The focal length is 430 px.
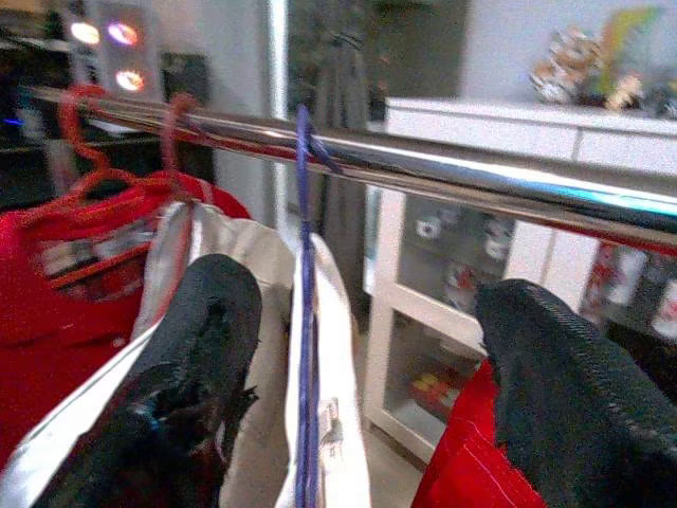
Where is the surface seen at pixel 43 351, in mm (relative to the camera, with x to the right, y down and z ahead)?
(-228, 78, 333)

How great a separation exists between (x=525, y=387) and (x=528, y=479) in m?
0.016

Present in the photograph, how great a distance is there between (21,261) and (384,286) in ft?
2.407

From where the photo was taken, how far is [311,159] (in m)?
0.190

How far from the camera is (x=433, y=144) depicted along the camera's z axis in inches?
6.23

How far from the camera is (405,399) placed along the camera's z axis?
42.07 inches

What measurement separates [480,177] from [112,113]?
0.280 metres

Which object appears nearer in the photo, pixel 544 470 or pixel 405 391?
pixel 544 470

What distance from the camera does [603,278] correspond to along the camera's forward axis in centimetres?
71.9

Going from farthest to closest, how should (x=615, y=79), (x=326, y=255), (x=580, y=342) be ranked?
(x=615, y=79) > (x=326, y=255) > (x=580, y=342)

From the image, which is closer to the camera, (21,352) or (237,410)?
(237,410)

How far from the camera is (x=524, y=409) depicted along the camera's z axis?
0.260 ft

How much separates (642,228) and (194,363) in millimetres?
123

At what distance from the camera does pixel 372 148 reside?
0.170 m

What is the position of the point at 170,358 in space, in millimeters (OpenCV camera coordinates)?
(-25, 16, 65)

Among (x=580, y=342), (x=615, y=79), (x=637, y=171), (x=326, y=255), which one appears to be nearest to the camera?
(x=580, y=342)

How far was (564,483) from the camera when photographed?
6.7 cm

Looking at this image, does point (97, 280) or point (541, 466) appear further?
point (97, 280)

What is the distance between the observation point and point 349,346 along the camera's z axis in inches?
9.68

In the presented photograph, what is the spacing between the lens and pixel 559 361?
0.235 feet

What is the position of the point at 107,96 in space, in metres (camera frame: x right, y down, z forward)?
(-0.174, -0.116, 0.323)

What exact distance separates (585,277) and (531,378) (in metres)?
0.713

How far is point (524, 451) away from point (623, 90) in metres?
0.992
